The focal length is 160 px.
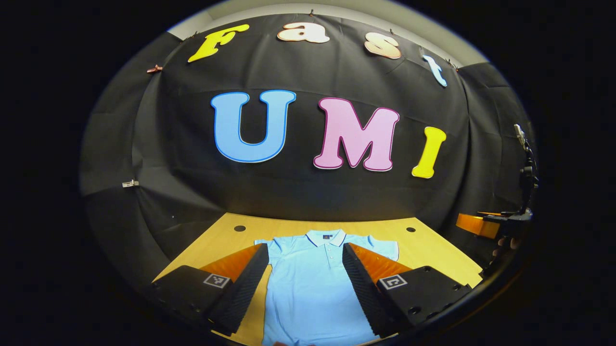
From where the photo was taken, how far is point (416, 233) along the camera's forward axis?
58.6 centimetres

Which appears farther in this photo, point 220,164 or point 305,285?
point 220,164

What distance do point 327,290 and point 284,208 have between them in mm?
448

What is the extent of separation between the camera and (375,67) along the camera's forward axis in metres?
0.446

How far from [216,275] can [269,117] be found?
0.556 metres

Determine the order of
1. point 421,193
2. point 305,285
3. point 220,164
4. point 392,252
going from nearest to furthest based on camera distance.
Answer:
point 305,285 → point 392,252 → point 220,164 → point 421,193

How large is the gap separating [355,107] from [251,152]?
437mm

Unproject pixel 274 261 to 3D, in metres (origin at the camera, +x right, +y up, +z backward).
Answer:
(-0.122, -0.316, -0.431)

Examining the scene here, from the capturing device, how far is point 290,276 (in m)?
0.361

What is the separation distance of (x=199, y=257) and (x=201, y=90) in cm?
74.4

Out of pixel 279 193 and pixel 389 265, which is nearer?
pixel 389 265

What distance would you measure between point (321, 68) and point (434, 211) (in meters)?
1.037

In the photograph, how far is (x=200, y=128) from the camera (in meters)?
0.499

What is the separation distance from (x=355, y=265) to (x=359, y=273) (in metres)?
0.013

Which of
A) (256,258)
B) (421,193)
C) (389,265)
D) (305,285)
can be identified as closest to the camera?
(389,265)

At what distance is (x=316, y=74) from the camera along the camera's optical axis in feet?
1.519

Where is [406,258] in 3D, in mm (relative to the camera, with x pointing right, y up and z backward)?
(353, -348, -418)

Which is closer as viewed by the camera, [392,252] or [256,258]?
[256,258]

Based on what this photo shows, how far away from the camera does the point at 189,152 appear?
53.1cm

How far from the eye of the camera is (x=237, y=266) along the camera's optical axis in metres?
0.091

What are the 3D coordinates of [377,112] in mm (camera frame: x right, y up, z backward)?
(256, 284, -522)

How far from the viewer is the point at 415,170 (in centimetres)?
61.9

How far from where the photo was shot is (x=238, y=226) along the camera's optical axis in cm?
60.6
